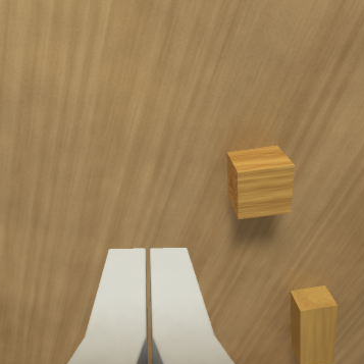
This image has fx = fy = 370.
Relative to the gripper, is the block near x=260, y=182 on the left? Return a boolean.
False
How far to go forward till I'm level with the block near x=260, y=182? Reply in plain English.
3.7 in more.
